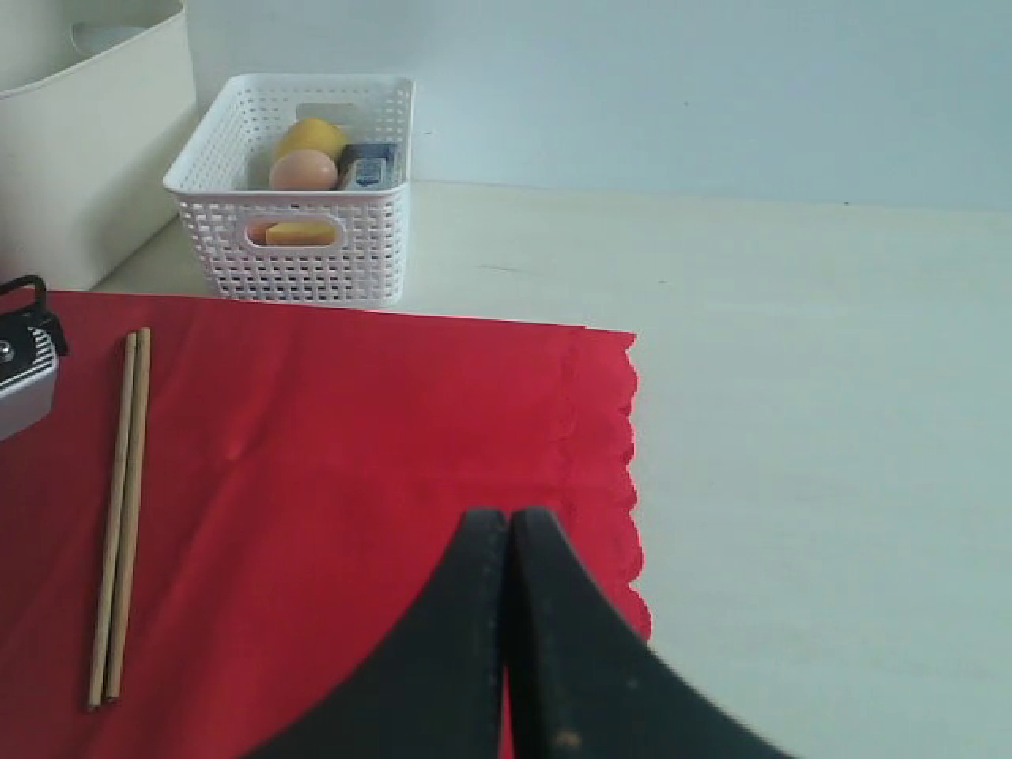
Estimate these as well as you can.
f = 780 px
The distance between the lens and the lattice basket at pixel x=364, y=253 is 19.7 inches.
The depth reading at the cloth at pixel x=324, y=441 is 16.4 inches.
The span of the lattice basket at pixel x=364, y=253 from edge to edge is 5.8 inches.
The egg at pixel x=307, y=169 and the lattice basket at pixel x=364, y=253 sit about 4.7 inches from each other.
